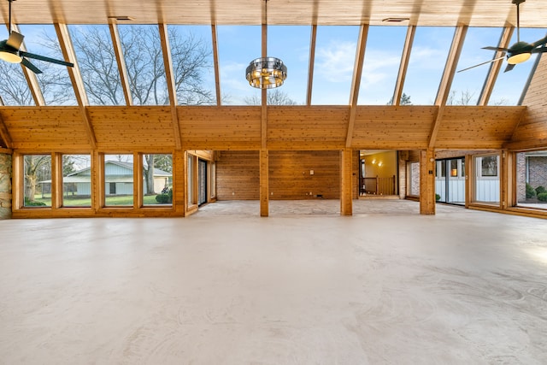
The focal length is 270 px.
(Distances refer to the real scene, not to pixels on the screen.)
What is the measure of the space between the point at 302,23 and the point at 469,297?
19.9 feet

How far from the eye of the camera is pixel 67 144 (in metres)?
8.23

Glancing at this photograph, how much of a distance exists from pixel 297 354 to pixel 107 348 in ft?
4.47

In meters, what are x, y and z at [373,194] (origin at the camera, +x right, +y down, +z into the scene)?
(5.76, 0.69, 15.40)

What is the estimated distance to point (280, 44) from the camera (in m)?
6.73

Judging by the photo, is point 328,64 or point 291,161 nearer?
point 328,64

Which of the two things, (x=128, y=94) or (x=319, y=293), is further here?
(x=128, y=94)

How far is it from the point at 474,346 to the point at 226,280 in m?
2.33

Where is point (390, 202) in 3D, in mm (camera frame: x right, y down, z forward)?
(5411, 912, 12352)

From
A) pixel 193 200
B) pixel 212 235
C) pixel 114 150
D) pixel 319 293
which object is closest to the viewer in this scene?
pixel 319 293

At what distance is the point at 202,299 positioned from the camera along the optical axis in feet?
8.69

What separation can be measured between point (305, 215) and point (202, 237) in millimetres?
3842

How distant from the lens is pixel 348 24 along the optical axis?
621cm

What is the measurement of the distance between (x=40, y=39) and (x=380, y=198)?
14.2m

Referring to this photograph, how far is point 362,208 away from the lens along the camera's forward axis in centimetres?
1020

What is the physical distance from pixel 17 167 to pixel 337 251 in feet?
32.9

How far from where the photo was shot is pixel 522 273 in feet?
10.9

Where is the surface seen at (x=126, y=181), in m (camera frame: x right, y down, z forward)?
(-4.80, -0.03, 8.73)

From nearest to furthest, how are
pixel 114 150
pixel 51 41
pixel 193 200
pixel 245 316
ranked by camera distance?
1. pixel 245 316
2. pixel 51 41
3. pixel 114 150
4. pixel 193 200

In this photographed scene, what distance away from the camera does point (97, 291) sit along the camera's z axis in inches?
113

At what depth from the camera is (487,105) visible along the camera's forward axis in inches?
310

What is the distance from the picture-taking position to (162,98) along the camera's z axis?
763 centimetres

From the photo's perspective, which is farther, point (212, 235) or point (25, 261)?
point (212, 235)
